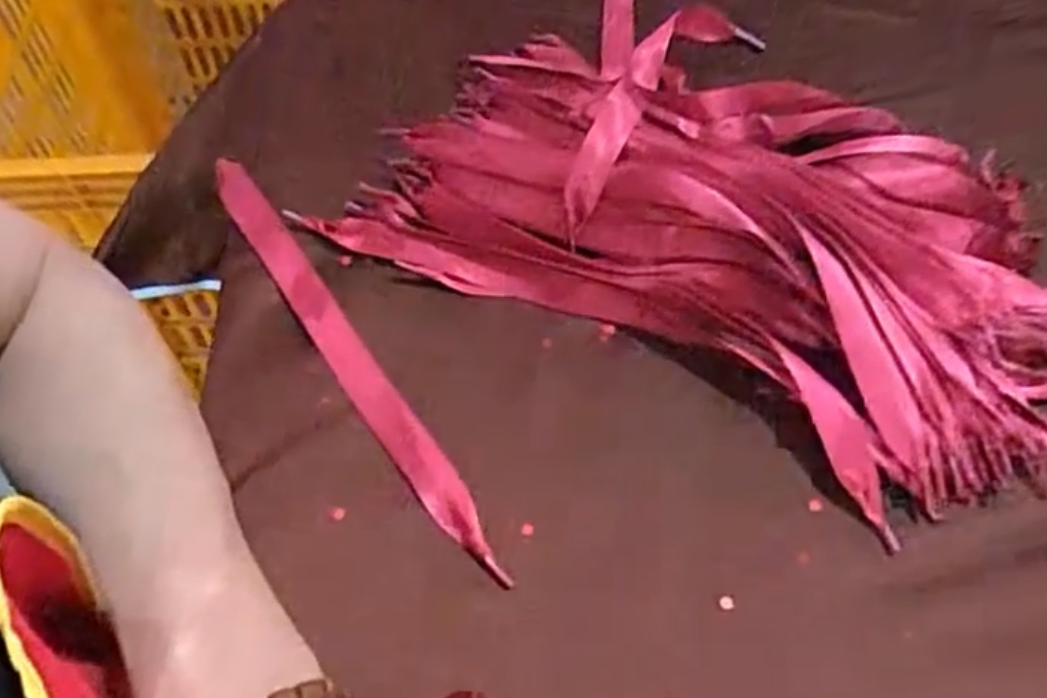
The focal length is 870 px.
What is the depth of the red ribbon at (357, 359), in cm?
41.3
